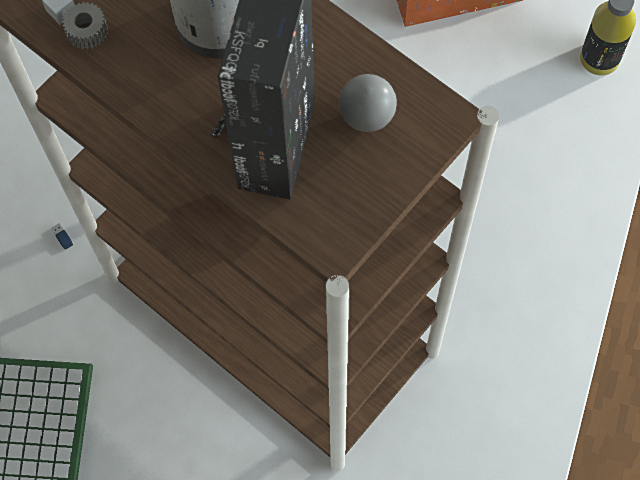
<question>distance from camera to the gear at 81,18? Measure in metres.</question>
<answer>1.03 m.</answer>
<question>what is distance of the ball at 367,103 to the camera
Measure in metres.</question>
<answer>0.96 m.</answer>
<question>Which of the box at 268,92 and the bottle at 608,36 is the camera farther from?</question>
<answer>The bottle.</answer>
